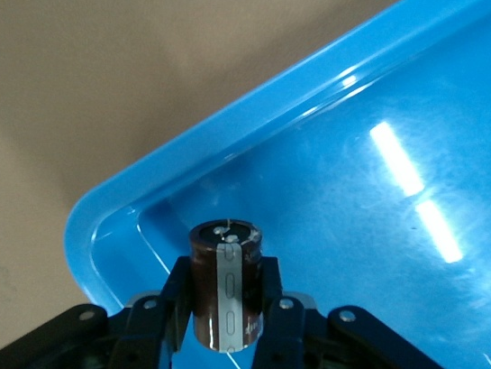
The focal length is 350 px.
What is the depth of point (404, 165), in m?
0.161
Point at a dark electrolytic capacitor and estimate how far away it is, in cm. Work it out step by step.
Location: (226, 256)
Endpoints: (226, 219), (226, 351)
Apparent span = 351 − 219 = 132 px
Actual span ≈ 5.1 cm
Depth = focal length × actual span / apparent span = 350 × 5.1 / 132 = 13.5 cm
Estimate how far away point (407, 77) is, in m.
0.151
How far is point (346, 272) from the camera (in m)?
0.179
